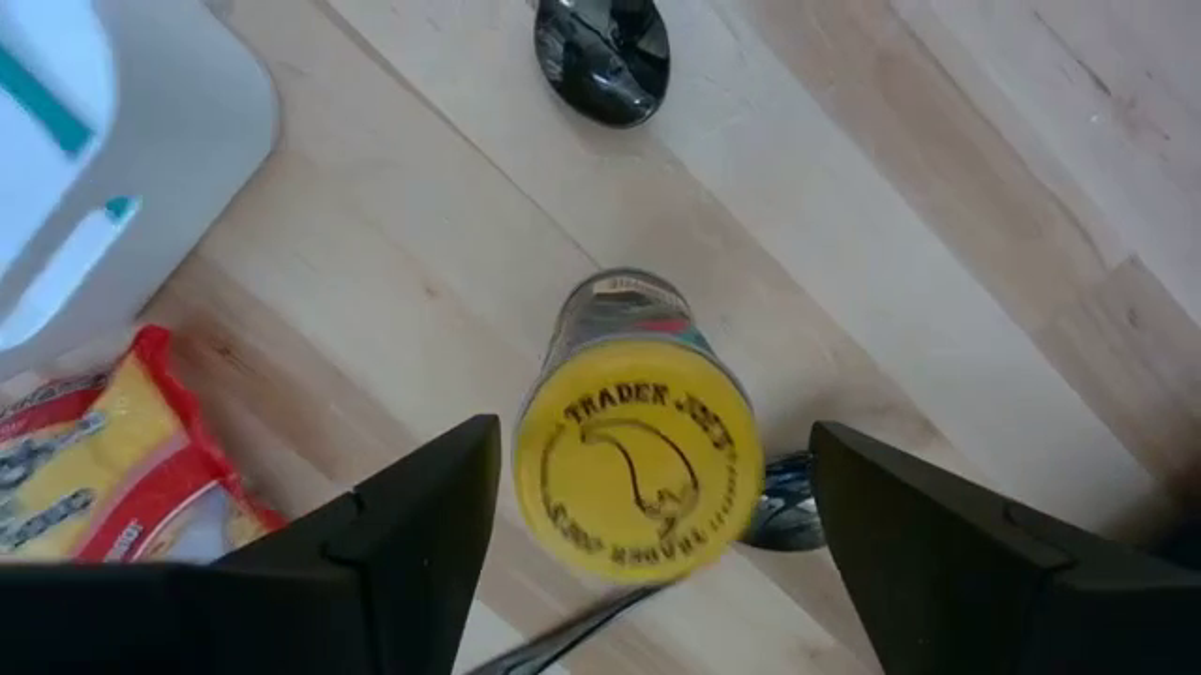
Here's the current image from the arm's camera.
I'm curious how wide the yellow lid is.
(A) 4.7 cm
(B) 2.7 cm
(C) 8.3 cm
A
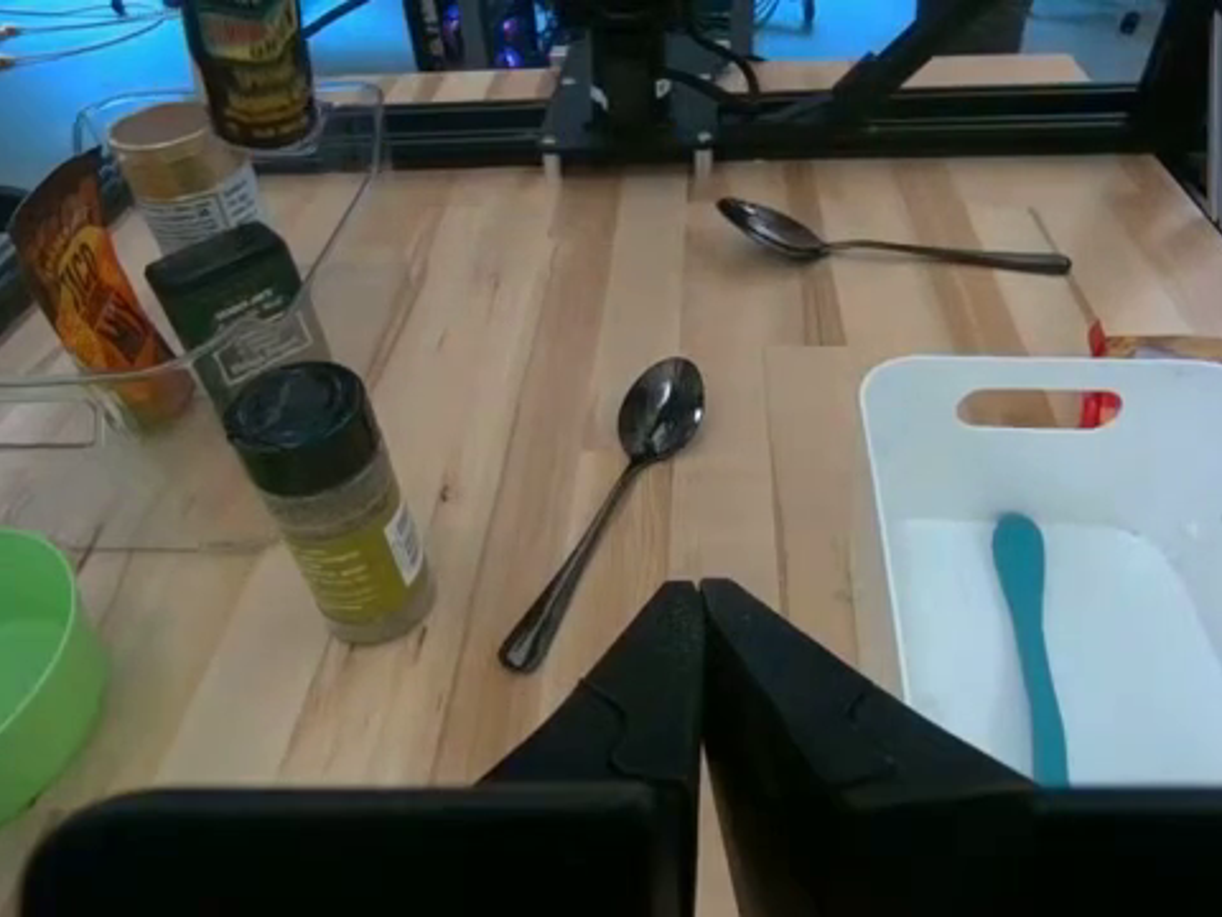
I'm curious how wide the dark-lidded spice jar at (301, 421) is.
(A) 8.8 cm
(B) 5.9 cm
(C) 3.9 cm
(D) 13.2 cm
C
